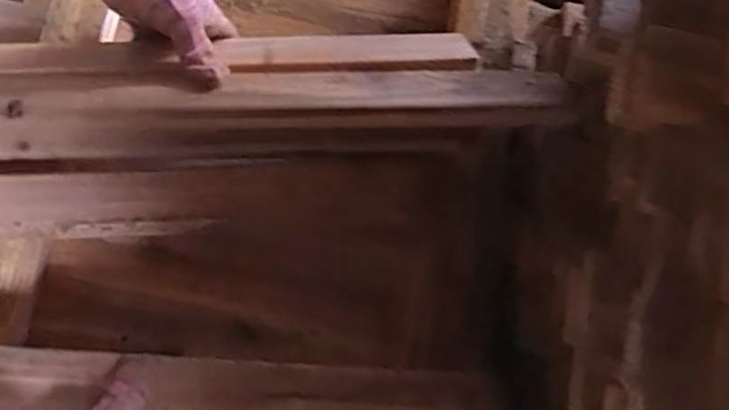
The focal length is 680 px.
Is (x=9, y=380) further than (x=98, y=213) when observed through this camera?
No

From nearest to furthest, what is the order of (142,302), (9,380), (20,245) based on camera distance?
(9,380) < (20,245) < (142,302)

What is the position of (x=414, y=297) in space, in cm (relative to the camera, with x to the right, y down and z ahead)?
(3.9, 7.7, 59.9)

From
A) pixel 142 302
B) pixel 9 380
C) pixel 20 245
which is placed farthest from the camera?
pixel 142 302

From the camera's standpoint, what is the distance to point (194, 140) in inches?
19.98

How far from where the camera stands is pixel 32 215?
19.91 inches

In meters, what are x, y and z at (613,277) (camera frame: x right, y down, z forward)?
(0.153, 0.044, 0.467)

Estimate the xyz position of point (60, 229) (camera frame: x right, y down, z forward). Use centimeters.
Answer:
(-23.9, 2.0, 51.1)

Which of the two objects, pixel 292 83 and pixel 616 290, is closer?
pixel 616 290

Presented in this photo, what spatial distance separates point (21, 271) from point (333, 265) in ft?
0.85

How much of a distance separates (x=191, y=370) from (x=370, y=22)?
0.36 m

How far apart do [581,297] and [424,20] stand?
0.29 meters

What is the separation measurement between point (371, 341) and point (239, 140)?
0.679 feet

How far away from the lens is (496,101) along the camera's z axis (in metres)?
0.52

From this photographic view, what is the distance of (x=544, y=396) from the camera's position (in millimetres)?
562

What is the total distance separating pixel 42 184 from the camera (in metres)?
0.50

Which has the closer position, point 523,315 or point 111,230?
point 111,230

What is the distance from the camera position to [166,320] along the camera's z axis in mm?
567

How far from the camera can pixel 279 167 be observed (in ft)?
1.75

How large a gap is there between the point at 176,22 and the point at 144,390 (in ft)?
0.87

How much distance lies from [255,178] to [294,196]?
0.111ft

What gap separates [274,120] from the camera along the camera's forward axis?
1.617ft

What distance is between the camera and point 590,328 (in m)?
0.47
